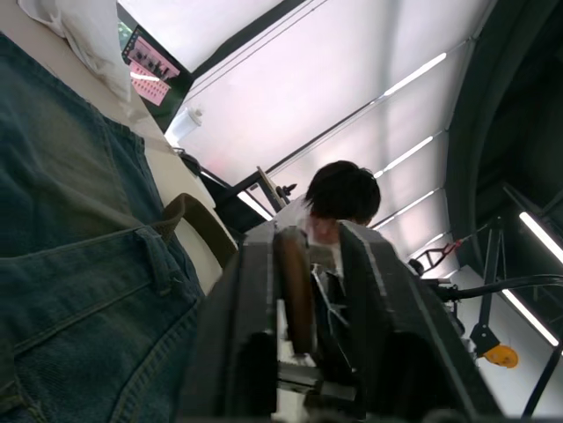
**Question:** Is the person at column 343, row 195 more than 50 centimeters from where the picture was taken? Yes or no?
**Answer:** Yes

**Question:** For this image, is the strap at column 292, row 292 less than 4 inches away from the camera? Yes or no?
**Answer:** Yes

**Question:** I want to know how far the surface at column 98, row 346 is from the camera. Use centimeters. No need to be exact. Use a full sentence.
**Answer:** Measured from the camera, the surface at column 98, row 346 is 18 centimeters away.

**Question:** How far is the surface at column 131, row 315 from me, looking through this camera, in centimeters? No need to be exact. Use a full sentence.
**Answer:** The camera sees the surface at column 131, row 315 at a depth of 23 centimeters.

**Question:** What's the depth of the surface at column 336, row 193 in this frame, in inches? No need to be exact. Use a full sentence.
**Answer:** The surface at column 336, row 193 appears at a camera distance of 39 inches.

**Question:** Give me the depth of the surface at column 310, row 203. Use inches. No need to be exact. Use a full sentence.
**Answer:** Relative to the camera, the surface at column 310, row 203 sits at a depth of 40 inches.

